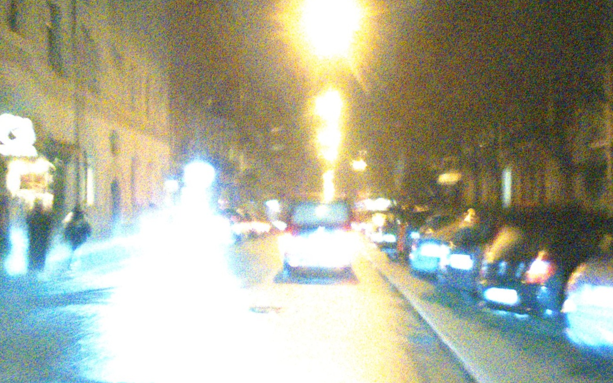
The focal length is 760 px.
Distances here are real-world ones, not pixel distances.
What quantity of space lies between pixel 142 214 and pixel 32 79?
14.8m

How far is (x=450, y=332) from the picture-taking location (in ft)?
34.1

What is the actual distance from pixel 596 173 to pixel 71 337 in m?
27.0

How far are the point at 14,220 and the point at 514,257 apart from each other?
13.8 metres

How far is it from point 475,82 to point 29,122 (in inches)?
671

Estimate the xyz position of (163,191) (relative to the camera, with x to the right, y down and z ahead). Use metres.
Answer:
(-6.86, 0.03, 36.94)

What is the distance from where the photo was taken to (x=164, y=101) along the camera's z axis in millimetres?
39333

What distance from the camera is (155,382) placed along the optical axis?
7182 millimetres

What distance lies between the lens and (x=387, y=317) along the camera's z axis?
11.7 m

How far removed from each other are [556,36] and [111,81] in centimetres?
1742

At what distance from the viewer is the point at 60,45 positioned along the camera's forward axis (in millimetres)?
24187

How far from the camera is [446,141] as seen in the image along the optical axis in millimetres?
33955

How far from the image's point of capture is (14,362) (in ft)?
26.2

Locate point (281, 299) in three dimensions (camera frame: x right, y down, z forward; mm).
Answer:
(-451, 1884, 13848)

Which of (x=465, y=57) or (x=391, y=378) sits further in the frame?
(x=465, y=57)

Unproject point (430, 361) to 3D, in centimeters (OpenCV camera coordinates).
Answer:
(139, 182, 848)

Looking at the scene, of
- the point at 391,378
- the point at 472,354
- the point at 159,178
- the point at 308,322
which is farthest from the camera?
the point at 159,178

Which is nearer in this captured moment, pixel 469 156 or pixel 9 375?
pixel 9 375

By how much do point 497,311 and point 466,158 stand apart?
24937 millimetres

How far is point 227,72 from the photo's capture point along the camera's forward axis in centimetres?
5586

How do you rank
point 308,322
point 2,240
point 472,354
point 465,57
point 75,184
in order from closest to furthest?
point 472,354, point 308,322, point 2,240, point 75,184, point 465,57

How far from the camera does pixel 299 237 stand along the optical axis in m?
18.9

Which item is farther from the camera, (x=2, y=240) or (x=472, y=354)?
(x=2, y=240)
